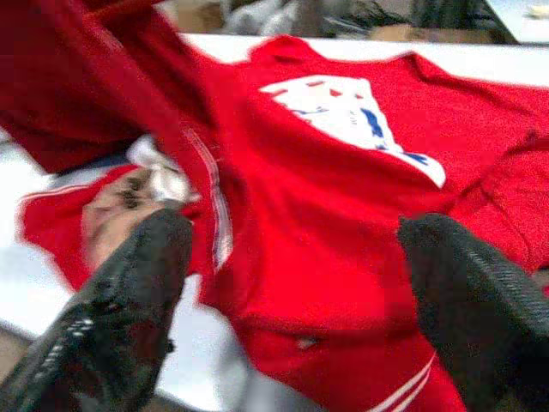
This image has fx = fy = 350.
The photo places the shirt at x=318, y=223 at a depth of 193 millimetres.
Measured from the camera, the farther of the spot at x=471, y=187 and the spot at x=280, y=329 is the spot at x=471, y=187.
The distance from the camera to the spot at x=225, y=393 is 164 millimetres.
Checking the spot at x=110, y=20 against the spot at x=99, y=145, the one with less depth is the spot at x=110, y=20.
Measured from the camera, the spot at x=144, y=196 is 238 millimetres away.
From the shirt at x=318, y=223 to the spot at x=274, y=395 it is 87 millimetres.
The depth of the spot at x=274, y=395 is 161 millimetres.
